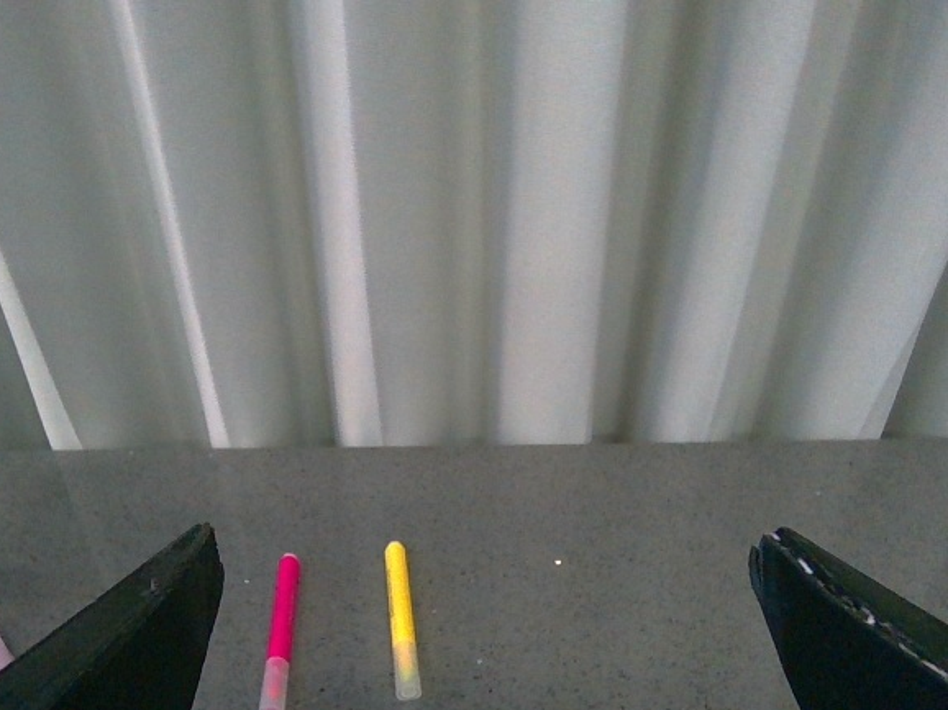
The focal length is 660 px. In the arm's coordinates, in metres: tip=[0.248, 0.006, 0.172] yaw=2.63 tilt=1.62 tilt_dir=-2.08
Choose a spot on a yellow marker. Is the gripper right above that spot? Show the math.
Yellow marker: at (399, 599)
Where the gripper would land: below the image
Offset right in the image ≈ -0.034 m
Offset up in the image ≈ 0.267 m
Image right, in the arm's axes = (cos(yaw), sin(yaw)) = (cos(2.63), sin(2.63)) = (-0.872, 0.490)
Image up, in the arm's axes = (-sin(yaw), cos(yaw)) = (-0.490, -0.872)
Move = offset right · image right + offset up · image up = -0.034 · (-0.872, 0.490) + 0.267 · (-0.490, -0.872) = (-0.101, -0.249) m
Target = tip + move = (0.248, 0.006) + (-0.101, -0.249) = (0.147, -0.243) m
Length of the move = √((-0.101)² + (-0.249)²) = 0.269 m
Lined up (within 0.02 m)? 0.269 ≥ 0.02, so no
